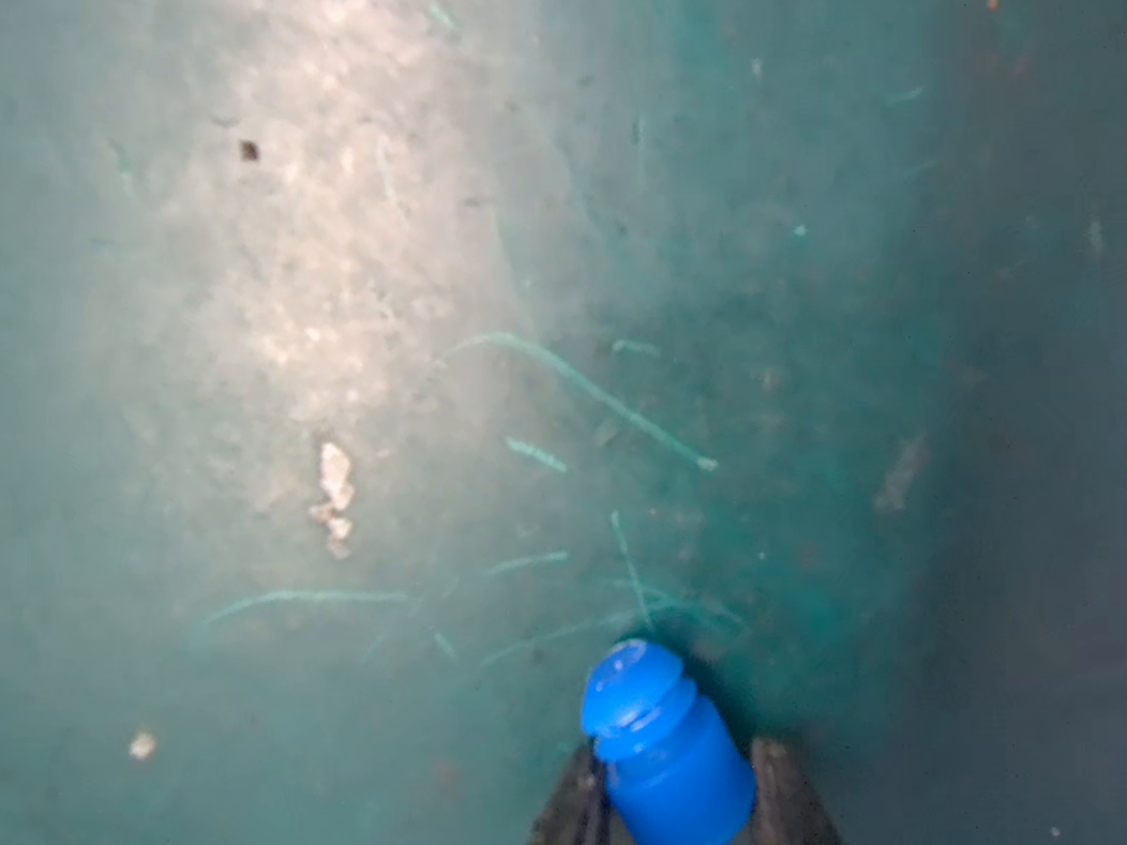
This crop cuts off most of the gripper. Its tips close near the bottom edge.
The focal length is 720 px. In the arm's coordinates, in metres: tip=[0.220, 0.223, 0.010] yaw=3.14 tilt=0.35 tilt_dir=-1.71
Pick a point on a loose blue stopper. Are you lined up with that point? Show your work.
Loose blue stopper: pixel (670, 784)
Going straight down, the gripper lands at: (667, 795)
Gap right in the image ≈ 0.000 m
Gap up in the image ≈ 0.008 m
Image right, in the arm's axes = (cos(yaw), sin(yaw)) = (cos(3.14), sin(3.14)) = (-1.000, 0.002)
Image up, in the arm's axes = (-sin(yaw), cos(yaw)) = (-0.002, -1.000)
Move = gap right · image right + gap up · image up = 0.000 · (-1.000, 0.002) + 0.008 · (-0.002, -1.000) = (0.000, -0.008) m
Goal = tip + move = (0.220, 0.223) + (0.000, -0.008) = (0.220, 0.215) m
Distance to move = √(0.000² + (-0.008)²) = 0.008 m
Lined up (within 0.02 m)? 0.008 < 0.02, so yes
